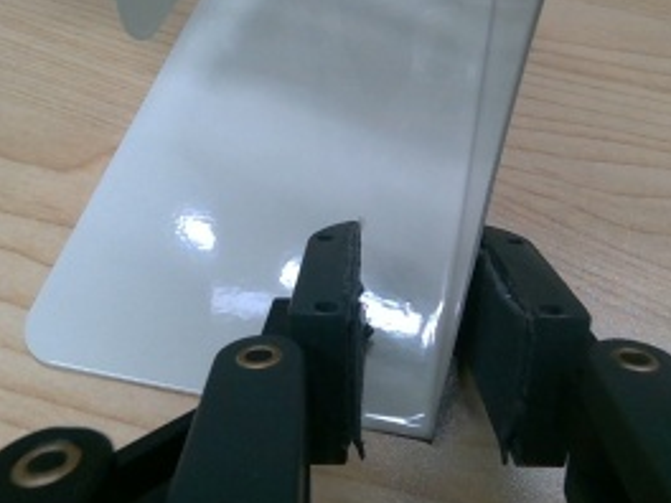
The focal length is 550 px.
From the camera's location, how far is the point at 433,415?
0.333ft

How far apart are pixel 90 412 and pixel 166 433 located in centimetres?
4.7

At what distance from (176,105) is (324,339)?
9.9 centimetres

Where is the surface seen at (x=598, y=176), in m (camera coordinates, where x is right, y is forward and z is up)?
(0.062, 0.127, 0.018)

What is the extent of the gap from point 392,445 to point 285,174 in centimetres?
6.7

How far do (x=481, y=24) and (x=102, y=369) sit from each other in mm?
132

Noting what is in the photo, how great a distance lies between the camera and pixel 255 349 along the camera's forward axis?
2.80 inches

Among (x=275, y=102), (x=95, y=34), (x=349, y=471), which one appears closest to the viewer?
(x=349, y=471)

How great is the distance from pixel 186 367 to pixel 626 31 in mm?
147

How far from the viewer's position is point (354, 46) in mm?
153

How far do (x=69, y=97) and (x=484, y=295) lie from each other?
0.127m

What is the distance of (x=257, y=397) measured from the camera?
0.204 ft

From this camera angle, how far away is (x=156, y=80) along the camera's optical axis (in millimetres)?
153

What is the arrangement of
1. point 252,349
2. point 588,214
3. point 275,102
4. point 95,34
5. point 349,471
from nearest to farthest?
point 252,349 → point 349,471 → point 588,214 → point 275,102 → point 95,34

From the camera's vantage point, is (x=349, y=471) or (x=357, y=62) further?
(x=357, y=62)

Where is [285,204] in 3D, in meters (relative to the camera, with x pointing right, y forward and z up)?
(-0.011, 0.129, 0.011)

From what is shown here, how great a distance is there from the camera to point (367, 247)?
12.1 cm

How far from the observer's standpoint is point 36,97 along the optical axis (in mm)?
155

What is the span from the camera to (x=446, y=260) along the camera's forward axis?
0.388 feet

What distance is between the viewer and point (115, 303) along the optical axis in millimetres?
120

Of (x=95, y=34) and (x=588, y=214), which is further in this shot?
(x=95, y=34)

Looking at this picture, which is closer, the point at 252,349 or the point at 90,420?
the point at 252,349

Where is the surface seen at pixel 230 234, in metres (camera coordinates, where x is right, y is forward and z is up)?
(-0.023, 0.126, 0.004)
